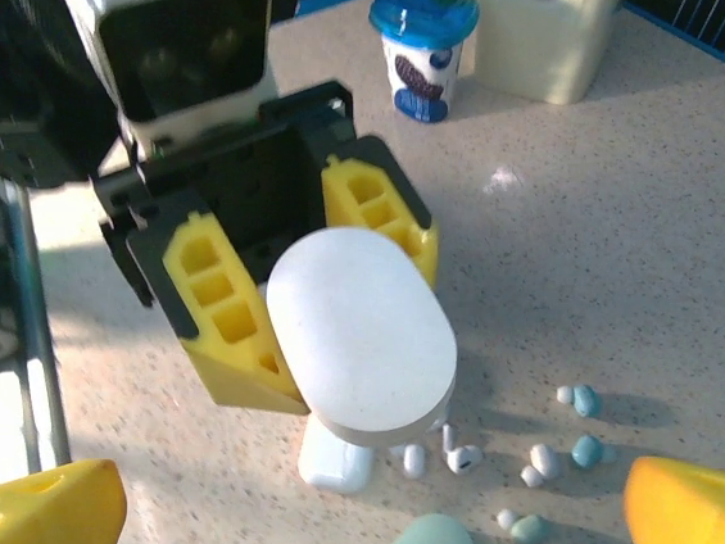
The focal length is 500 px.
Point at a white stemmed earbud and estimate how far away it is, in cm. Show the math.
Position in the image: (461, 459)
Endpoints: (442, 441), (473, 466)
Apparent span = sqrt((473 - 442)^2 + (466 - 441)^2) = 40 px
Physical span: about 2.5 cm
Distance = focal length * physical span / apparent span = 500 * 2.5 / 40 = 31.2 cm
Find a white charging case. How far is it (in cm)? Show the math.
Position in the image: (365, 332)
Endpoints: (313, 234), (416, 439)
Apparent span = sqrt((416 - 313)^2 + (439 - 234)^2) = 229 px
Physical span: about 6.0 cm
Distance = focal length * physical span / apparent span = 500 * 6.0 / 229 = 13.1 cm
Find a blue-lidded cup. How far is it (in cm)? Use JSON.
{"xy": [424, 23], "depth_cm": 42.7}
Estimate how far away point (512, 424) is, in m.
0.33
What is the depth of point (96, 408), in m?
0.36
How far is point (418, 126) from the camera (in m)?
0.51
